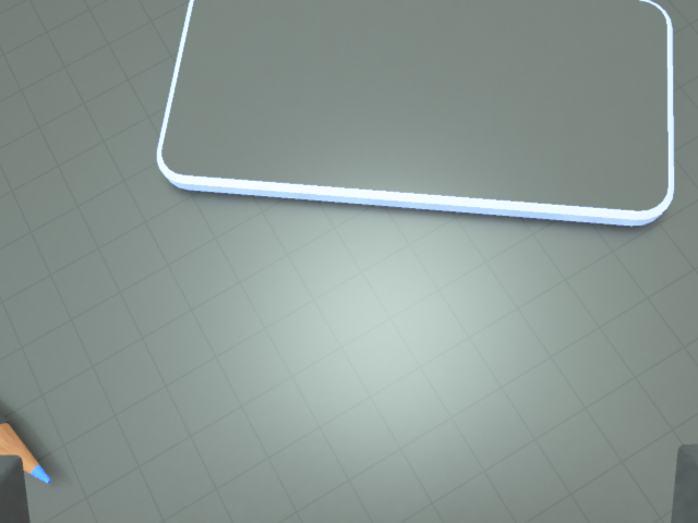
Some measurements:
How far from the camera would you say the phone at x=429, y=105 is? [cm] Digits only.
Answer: 21.6
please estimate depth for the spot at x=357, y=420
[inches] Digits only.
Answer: 7.8
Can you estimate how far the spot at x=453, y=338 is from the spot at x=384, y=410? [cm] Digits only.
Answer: 2.8
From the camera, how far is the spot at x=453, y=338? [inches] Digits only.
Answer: 8.0
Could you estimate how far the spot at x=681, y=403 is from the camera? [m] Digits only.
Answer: 0.192
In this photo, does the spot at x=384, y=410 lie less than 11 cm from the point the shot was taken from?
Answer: no
